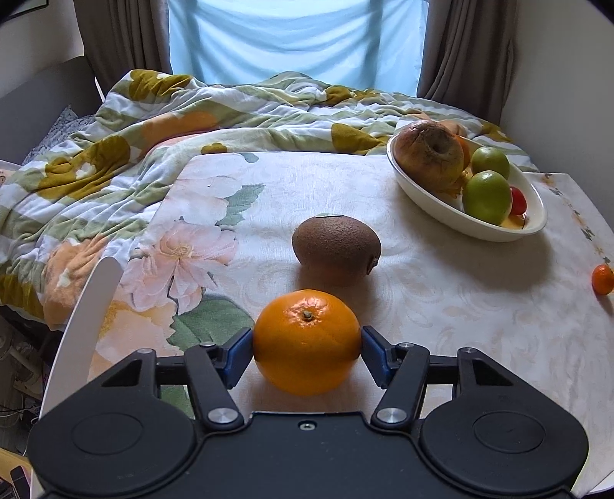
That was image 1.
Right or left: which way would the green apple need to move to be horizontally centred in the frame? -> Left
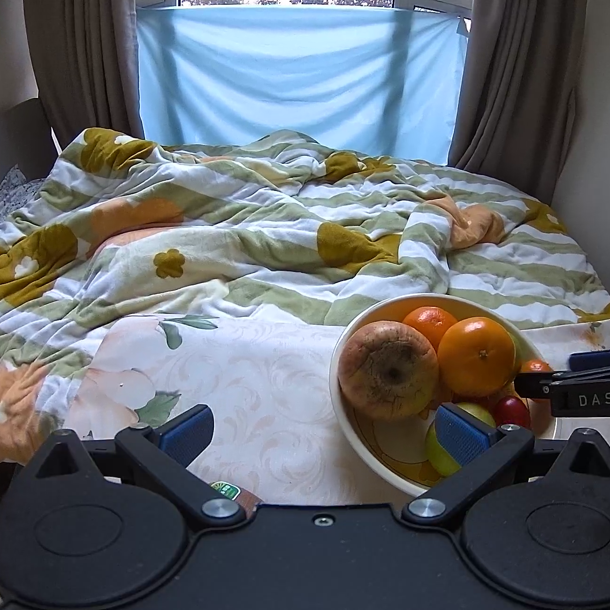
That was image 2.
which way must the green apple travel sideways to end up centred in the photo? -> Left
